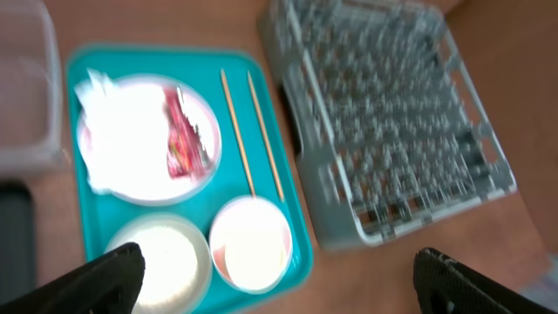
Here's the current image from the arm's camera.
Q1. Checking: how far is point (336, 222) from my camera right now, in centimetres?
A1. 44.6

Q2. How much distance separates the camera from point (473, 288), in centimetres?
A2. 6.8

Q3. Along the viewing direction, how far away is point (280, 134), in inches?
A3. 20.5

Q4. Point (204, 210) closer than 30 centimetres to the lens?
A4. No.

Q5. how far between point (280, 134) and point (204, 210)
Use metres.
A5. 0.194

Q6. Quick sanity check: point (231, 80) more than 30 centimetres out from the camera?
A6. Yes.

